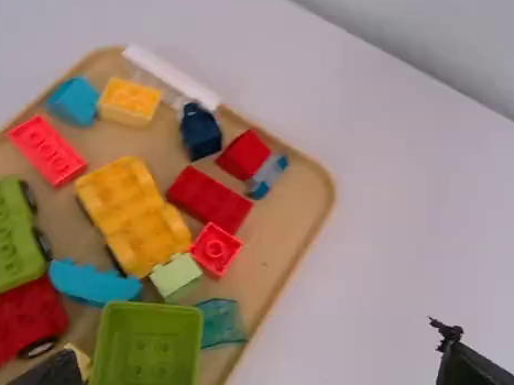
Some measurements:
Input: Planning a pinch grasp on the small yellow block @ [128, 102]: how wide is it? Use meters.
Output: 0.050
Input: What's the minimum gripper opening that fits around the blue block @ [74, 100]? Use meters.
Output: 0.040
Input: How far is the blue block @ [74, 100] to the flat red block @ [210, 197]? Use meters.
Output: 0.144
